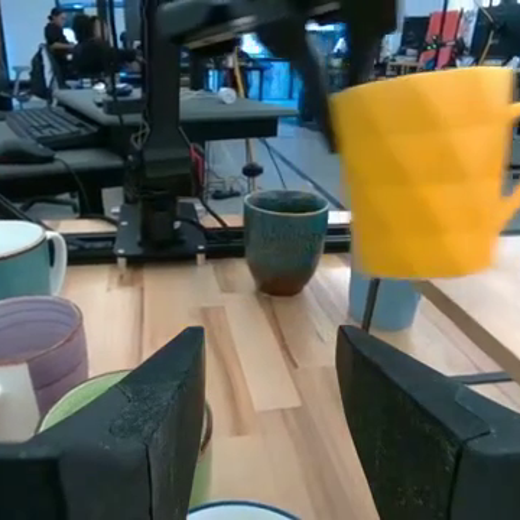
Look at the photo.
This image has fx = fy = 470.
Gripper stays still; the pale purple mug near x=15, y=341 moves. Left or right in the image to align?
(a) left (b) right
b
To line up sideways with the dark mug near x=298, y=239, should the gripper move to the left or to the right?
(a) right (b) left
a
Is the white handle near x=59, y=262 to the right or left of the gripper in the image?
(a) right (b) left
b
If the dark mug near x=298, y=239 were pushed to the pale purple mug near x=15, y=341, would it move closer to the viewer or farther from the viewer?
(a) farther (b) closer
b
